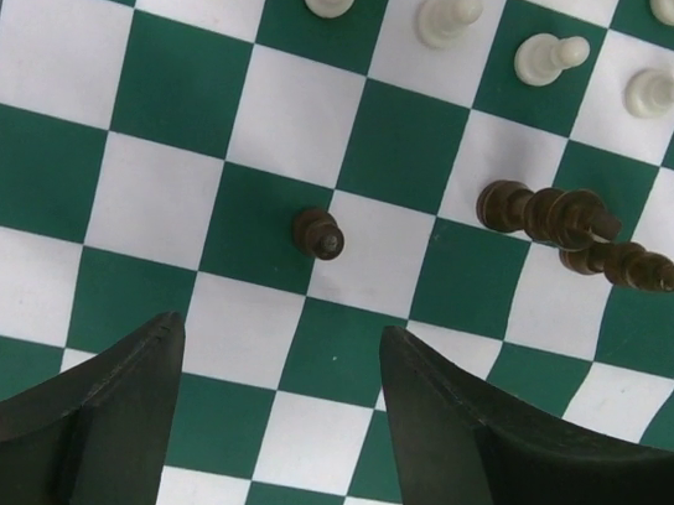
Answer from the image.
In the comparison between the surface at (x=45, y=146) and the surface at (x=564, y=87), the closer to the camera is the surface at (x=45, y=146).
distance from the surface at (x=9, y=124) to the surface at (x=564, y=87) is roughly 18.0 cm
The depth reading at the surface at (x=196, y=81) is 16.3 cm.
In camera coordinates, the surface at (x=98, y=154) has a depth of 16.1 cm.
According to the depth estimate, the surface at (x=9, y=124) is 15.4 cm from the camera.
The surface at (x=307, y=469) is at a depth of 19.8 cm.
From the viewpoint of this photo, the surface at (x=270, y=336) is 18.4 cm away.
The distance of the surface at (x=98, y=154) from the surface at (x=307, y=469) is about 13.4 cm.
